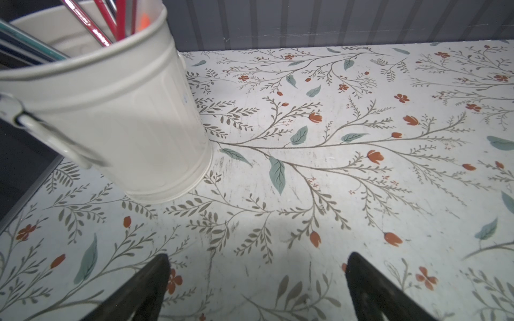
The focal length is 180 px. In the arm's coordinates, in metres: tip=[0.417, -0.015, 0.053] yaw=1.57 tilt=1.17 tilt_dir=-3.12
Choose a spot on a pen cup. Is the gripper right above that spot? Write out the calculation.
Pen cup: at (106, 104)
Going straight down, the gripper lands at: (260, 276)
Offset right in the image: about -0.072 m
Offset up in the image: about 0.056 m
Image right, in the arm's axes = (cos(yaw), sin(yaw)) = (cos(1.57), sin(1.57)) = (0.001, 1.000)
Image up, in the arm's axes = (-sin(yaw), cos(yaw)) = (-1.000, 0.001)
Move = offset right * image right + offset up * image up = -0.072 * (0.001, 1.000) + 0.056 * (-1.000, 0.001) = (-0.056, -0.072) m
Goal = tip + move = (0.417, -0.015) + (-0.056, -0.072) = (0.361, -0.087) m
Distance to move = sqrt((-0.056)^2 + (-0.072)^2) = 0.091 m
Lined up (within 0.02 m)? 0.091 >= 0.02, so no
